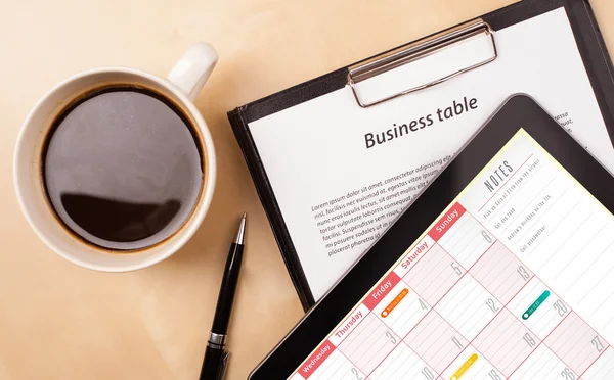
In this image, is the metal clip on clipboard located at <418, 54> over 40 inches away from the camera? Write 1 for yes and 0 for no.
0
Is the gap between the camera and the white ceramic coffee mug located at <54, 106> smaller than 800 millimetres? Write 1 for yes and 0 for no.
1
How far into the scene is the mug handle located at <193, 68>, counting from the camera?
About 45.2 centimetres.
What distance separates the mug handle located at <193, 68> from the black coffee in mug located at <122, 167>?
About 7.2 centimetres.
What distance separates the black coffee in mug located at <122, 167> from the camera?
About 48.2 centimetres.
